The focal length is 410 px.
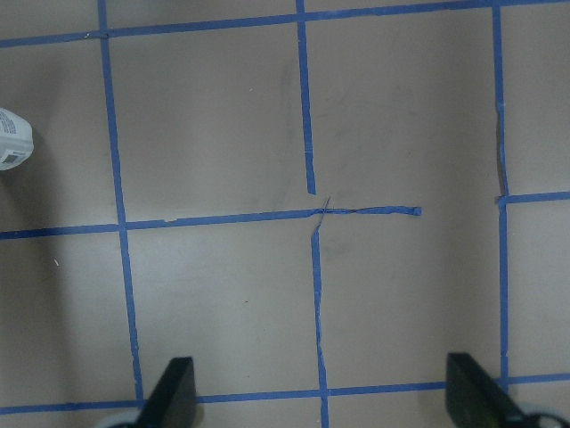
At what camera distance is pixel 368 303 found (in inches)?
20.96

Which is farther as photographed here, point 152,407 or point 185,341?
point 185,341

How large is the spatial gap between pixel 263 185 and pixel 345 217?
0.11 meters

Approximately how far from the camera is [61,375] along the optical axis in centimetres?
54.6

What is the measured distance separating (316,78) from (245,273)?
0.26 m

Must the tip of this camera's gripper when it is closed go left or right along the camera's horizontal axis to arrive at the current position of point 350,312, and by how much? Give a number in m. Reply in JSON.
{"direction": "right", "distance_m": 0.071}

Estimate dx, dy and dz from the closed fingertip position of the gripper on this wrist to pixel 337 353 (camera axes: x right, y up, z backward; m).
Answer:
(0.054, -0.122, -0.379)

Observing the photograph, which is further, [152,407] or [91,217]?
[91,217]

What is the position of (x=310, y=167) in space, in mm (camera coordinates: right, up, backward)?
(30, 60, -517)

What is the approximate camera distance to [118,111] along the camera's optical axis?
514 millimetres

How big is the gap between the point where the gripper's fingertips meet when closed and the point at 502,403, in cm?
6.8

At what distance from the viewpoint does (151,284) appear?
534 mm

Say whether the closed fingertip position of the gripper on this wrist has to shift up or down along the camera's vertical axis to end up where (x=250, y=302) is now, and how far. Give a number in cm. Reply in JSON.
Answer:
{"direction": "down", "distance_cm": 5.5}

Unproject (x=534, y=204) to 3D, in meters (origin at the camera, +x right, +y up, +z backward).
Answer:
(0.312, 0.014, -0.518)

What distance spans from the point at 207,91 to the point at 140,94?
84 millimetres

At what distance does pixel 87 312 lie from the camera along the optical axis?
1.765 ft

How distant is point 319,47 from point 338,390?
1.432 feet

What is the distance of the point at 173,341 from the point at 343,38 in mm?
439

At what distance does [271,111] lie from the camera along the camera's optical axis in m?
0.51

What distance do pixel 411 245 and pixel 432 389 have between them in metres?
0.19

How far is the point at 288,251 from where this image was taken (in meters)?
0.53

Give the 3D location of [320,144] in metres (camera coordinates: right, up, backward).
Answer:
(0.042, 0.089, -0.514)

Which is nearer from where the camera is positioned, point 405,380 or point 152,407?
point 152,407

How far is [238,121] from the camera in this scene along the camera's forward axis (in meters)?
0.51

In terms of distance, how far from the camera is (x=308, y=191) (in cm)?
52.0
